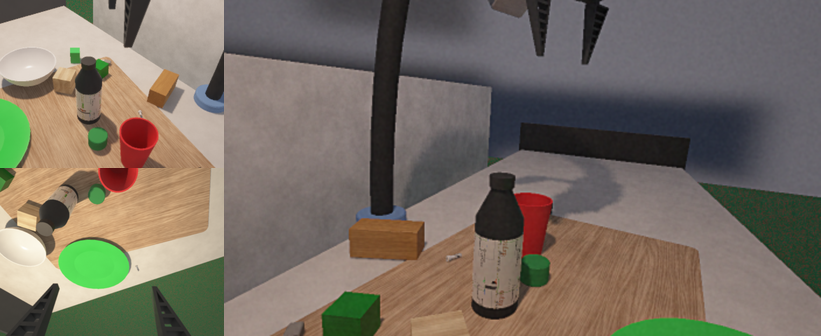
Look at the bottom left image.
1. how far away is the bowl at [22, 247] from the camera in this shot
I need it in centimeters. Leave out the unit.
51.4
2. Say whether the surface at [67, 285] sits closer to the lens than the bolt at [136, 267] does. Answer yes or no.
no
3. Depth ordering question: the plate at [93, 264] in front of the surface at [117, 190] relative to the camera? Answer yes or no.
no
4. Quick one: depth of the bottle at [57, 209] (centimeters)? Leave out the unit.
29.1
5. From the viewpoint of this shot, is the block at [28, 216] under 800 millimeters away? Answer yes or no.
yes
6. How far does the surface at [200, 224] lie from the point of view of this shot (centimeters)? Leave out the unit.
44.4
